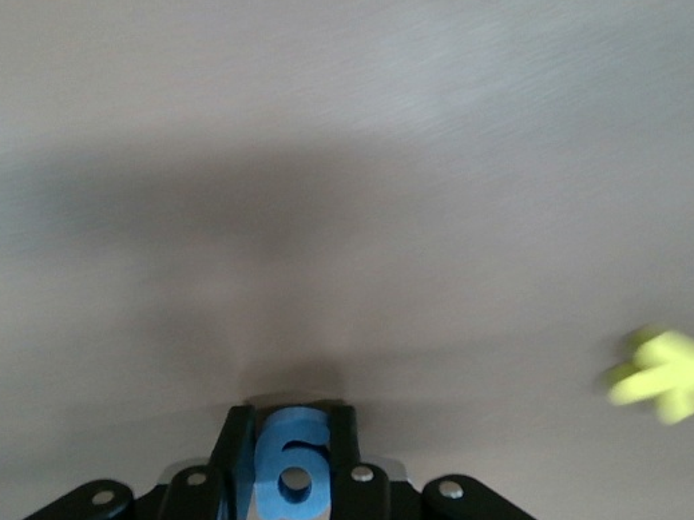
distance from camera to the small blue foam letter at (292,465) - 15.0 cm.
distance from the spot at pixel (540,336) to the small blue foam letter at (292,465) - 8.3 cm.
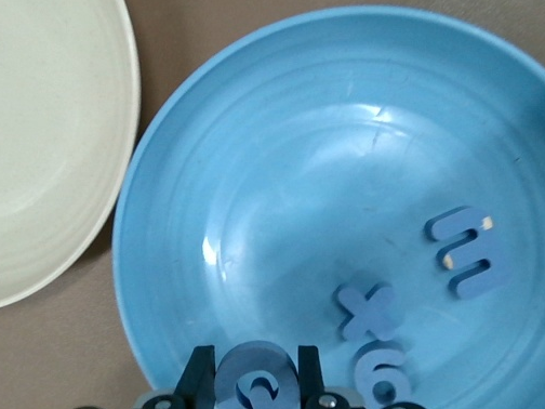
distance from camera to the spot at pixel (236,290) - 19.2 cm.
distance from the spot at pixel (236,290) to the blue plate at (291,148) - 6.9 cm.
